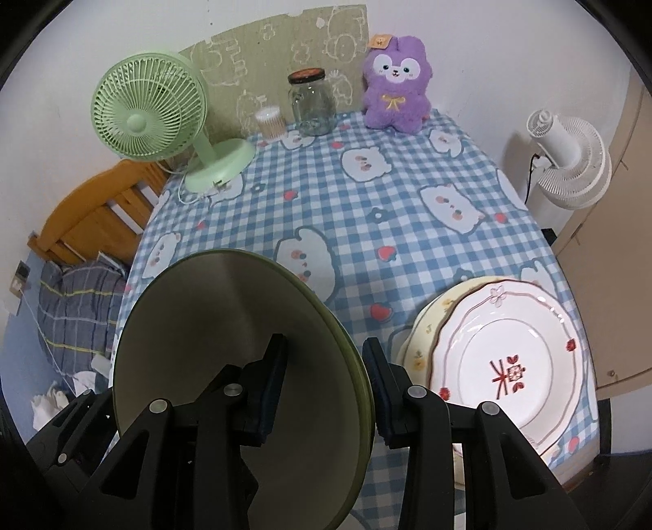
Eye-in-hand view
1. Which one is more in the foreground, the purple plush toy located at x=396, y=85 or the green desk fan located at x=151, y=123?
Closer: the green desk fan
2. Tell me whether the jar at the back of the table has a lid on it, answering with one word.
Yes
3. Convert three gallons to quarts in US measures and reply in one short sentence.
Three US gallons equal 12 quarts.
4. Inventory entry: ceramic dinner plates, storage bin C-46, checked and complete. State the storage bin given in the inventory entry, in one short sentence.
The storage bin is C-46.
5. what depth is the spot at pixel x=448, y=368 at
Roughly 18.9 centimetres.
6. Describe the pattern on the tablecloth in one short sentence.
It has blue and white checks with white cartoon animals and small red hearts or berries.
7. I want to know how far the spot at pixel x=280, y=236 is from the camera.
I'd say 34.2 centimetres.
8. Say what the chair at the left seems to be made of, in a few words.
Light brown wood
